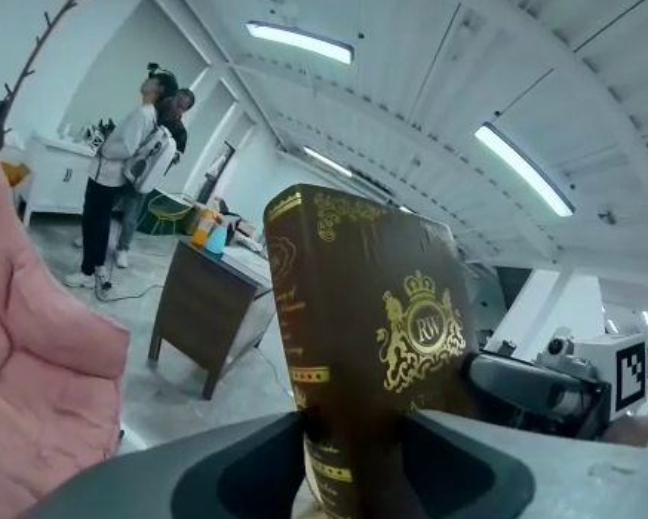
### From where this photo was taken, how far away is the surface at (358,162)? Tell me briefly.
It's about 436.6 centimetres away.

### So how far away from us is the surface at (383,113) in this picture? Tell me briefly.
The surface at (383,113) sits about 261.6 centimetres away.

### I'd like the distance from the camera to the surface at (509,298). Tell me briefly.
That's 388.4 centimetres.

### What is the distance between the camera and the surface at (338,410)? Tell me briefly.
Looks like 8.0 centimetres.

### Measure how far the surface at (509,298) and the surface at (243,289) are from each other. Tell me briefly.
That's roughly 531.0 centimetres.

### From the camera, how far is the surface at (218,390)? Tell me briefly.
Depth: 113.4 centimetres.

